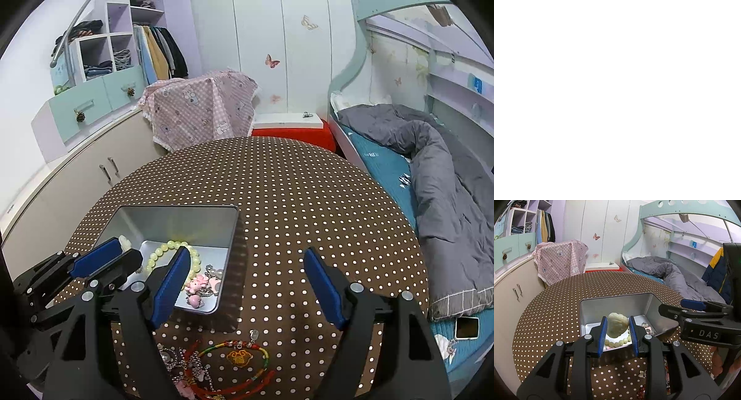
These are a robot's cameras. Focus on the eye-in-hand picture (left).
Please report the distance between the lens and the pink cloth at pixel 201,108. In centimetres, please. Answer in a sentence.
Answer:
The depth of the pink cloth at pixel 201,108 is 94.3 cm.
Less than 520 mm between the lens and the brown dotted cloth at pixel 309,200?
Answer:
yes
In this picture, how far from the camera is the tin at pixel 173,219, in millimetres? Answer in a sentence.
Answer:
The tin at pixel 173,219 sits 183 mm from the camera.
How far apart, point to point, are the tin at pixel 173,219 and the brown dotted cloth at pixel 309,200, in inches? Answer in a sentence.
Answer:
Between the tin at pixel 173,219 and the brown dotted cloth at pixel 309,200, the distance is 6.9 in.
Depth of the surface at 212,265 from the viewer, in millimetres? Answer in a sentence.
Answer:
The range from the camera to the surface at 212,265 is 192 mm.
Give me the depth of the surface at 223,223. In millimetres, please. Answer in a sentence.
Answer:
The z-distance from the camera to the surface at 223,223 is 178 mm.
